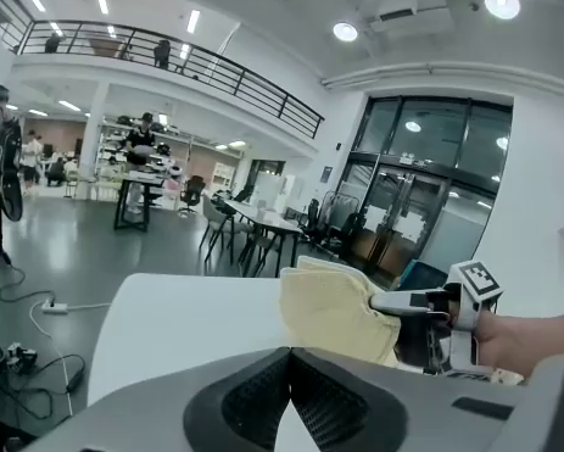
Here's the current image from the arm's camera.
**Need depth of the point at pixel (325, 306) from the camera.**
~0.26 m.

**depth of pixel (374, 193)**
~4.14 m.

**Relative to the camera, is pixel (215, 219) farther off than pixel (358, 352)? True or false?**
True.

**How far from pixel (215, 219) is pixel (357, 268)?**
~3.43 m.

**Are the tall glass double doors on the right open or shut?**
They look shut.

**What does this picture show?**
A hand-held gripper holds a pale yellow cloth-like item over a white table in a large, bright workspace with a balcony, tables, chairs and a few people in the background.

